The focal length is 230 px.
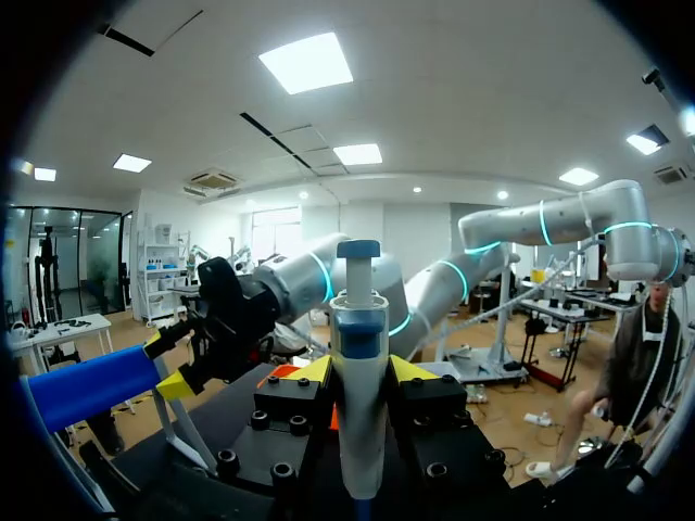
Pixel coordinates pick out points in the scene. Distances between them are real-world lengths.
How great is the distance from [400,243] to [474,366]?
358.1 centimetres

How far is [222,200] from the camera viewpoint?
4224mm

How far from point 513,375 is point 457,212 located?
165.34 inches

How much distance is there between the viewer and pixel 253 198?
14.735 feet

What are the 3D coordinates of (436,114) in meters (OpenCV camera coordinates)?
(0.795, -1.614, 1.867)

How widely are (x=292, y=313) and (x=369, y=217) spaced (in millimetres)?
5066

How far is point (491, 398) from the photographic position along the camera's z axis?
151.7cm

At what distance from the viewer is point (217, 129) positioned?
184.8 cm

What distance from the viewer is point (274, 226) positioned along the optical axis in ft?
18.798

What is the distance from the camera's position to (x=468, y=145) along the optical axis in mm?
2432

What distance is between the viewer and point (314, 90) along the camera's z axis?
1.537 meters

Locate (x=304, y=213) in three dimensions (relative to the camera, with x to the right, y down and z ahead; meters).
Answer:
(-1.339, -1.453, 5.513)

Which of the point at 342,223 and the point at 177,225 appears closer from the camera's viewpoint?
the point at 177,225

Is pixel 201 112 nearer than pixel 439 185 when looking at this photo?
Yes

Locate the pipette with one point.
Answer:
(358,370)

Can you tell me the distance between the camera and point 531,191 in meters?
3.376

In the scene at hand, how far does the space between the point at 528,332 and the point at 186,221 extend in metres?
6.310

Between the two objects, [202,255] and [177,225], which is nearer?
[202,255]
